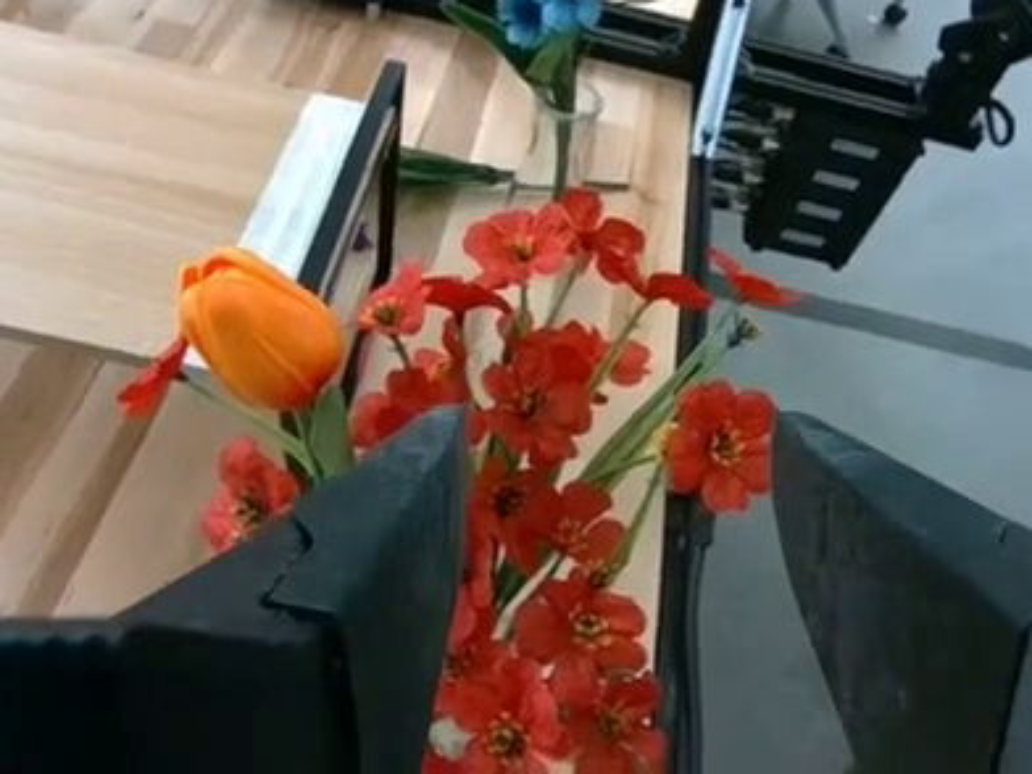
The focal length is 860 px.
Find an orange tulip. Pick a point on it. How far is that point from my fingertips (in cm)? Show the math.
Where the fingertips would meet: pixel (632, 455), depth ≈ 11.0 cm
Orange tulip: pixel (264, 330), depth ≈ 20.5 cm
Forward = object depth - fingertip depth = 20.5 - 11.0 = 9.5 cm
Right of the fingertips ≈ -8.0 cm
Down from the fingertips ≈ -1.3 cm
Total distance = sqrt(forward^2 + right^2 + down^2) = sqrt(9.5^2 + (-8.0)^2 + (-1.3)^2) = 12.5 cm
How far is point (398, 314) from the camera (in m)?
0.24
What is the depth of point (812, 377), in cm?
166.0
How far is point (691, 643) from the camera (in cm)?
46.8
